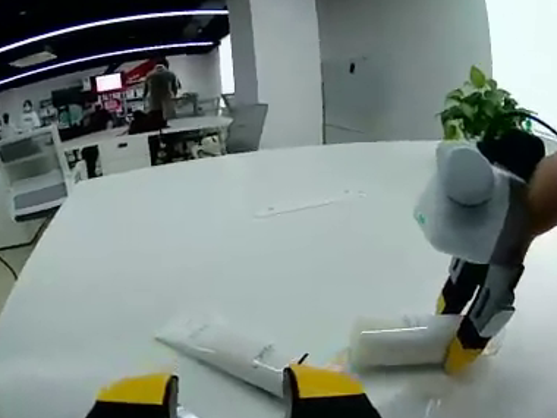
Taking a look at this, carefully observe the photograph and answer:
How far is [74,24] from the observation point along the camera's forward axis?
11.039 feet

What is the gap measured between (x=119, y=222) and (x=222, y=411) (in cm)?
48.0

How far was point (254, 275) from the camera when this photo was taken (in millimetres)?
405

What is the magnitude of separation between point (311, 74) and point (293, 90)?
28.8 centimetres

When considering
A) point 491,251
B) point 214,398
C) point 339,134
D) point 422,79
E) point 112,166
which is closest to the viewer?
point 491,251

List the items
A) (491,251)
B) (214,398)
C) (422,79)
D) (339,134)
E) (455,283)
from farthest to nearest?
(339,134)
(422,79)
(455,283)
(214,398)
(491,251)

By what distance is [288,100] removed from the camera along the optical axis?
3.039 meters

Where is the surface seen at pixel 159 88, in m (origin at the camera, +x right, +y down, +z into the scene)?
(-1.657, -1.771, 3.993)

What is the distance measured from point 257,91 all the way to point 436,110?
1754 millimetres

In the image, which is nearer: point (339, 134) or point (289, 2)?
point (289, 2)

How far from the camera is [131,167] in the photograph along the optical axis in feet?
7.239

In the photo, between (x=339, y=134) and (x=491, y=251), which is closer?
(x=491, y=251)

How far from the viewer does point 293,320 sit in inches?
12.61

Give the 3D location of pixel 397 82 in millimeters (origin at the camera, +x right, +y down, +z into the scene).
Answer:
(1298, -1322, 2911)

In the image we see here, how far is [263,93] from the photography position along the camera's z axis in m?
2.903

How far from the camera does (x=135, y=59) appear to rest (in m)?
4.773

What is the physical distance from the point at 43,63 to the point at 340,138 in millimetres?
5172

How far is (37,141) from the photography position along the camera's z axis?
1382 millimetres

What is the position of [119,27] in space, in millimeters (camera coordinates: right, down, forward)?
(-2570, -3232, 4157)

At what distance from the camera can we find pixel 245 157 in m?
1.067

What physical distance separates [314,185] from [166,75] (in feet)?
13.648

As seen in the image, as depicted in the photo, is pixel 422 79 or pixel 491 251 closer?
pixel 491 251

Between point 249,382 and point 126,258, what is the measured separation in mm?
309
